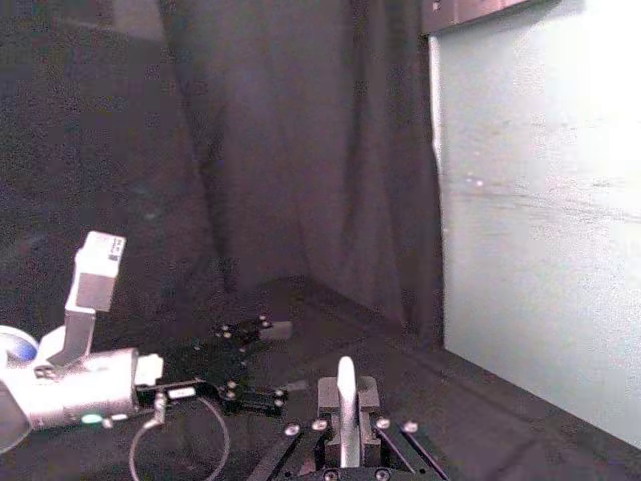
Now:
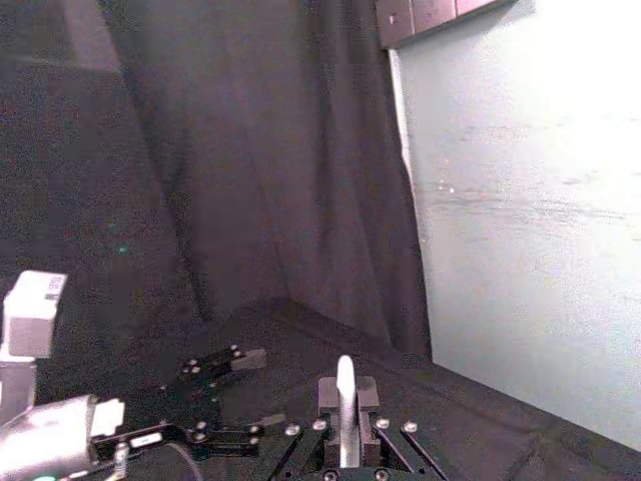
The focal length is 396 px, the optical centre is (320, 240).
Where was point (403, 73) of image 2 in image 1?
[441, 62]
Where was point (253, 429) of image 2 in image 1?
[279, 393]
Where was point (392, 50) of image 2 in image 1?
[432, 38]
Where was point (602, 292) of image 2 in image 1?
[620, 296]
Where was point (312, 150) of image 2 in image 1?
[344, 134]
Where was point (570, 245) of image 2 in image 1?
[593, 247]
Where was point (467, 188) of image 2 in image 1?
[494, 183]
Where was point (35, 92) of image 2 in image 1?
[85, 60]
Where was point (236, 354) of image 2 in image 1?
[265, 324]
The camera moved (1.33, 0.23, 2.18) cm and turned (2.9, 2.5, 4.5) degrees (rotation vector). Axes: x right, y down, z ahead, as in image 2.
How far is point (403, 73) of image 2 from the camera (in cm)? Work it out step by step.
Same point in image 1: (441, 62)
Lens distortion: small
With the camera's turn undone = (441, 62) rotated by (-2.9, -2.5, -4.5) degrees = (407, 80)
Disparity in y = 80 − 73 = 7 px, too small to triangulate
Depth by eye ≈ 76.2 cm
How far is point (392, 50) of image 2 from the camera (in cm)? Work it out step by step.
Same point in image 1: (432, 38)
Lens distortion: small
With the camera's turn undone = (432, 38) rotated by (-2.9, -2.5, -4.5) degrees = (396, 57)
Disparity in y = 57 − 50 = 7 px, too small to triangulate
Depth by eye ≈ 74.3 cm
